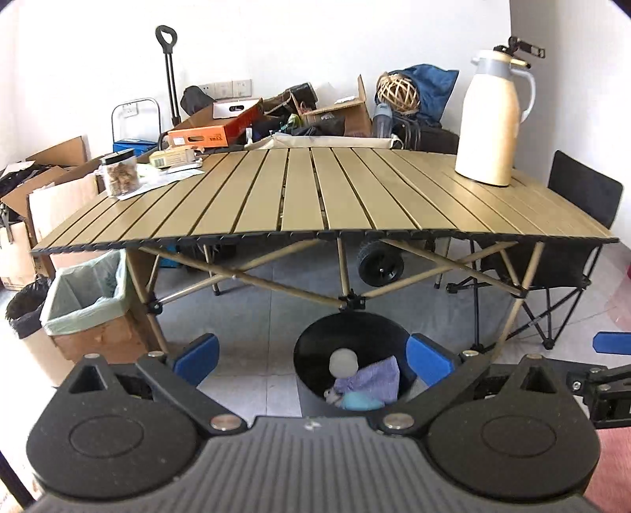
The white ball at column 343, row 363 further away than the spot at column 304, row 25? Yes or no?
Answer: no
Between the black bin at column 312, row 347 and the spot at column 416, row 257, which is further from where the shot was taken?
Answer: spot at column 416, row 257
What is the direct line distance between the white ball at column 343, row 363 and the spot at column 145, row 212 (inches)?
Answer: 19.2
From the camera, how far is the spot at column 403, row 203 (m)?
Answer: 0.442
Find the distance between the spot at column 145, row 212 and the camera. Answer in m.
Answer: 0.445
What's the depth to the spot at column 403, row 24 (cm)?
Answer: 101.3
